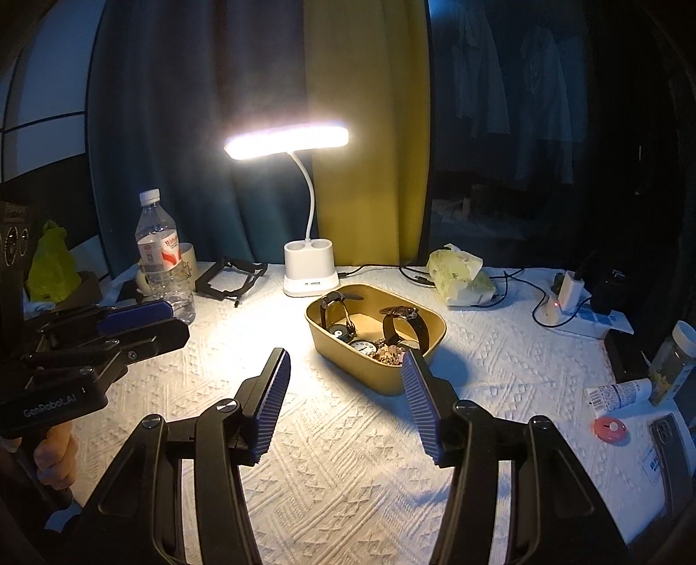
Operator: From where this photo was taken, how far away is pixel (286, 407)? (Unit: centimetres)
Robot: Around 26.6 centimetres.
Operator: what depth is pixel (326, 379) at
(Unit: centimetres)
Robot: Around 30.3 centimetres.
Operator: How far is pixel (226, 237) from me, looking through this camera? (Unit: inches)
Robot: It's about 22.3 inches away.
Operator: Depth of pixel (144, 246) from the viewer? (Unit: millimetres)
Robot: The camera is 303 millimetres from pixel (144, 246).
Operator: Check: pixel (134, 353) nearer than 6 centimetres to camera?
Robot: no
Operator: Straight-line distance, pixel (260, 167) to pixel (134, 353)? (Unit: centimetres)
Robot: The distance is about 46.9 centimetres.
